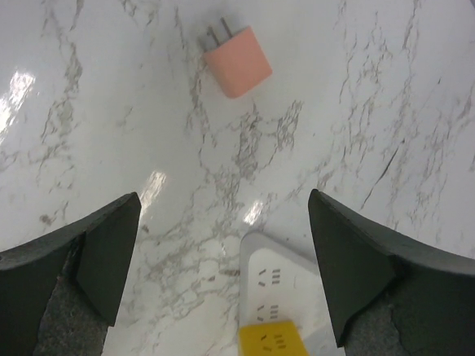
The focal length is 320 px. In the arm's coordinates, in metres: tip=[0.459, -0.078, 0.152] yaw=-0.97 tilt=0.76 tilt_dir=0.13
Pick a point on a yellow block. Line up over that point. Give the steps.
Yellow block: at (276, 339)
Where the gripper would land: (161, 151)
Offset right in the image ≈ 0.091 m
Offset up in the image ≈ -0.181 m
Image right, in the arm's axes = (cos(yaw), sin(yaw)) = (cos(-0.97), sin(-0.97)) = (0.565, -0.825)
Image up, in the arm's axes = (-sin(yaw), cos(yaw)) = (0.825, 0.565)
Move = offset right · image right + offset up · image up = 0.091 · (0.565, -0.825) + (-0.181) · (0.825, 0.565) = (-0.098, -0.177) m
Target = tip + move = (0.459, -0.078) + (-0.098, -0.177) = (0.361, -0.255) m
Length of the move = √((-0.098)² + (-0.177)²) = 0.202 m
Lined up already (within 0.02 m)? 0.202 ≥ 0.02, so no
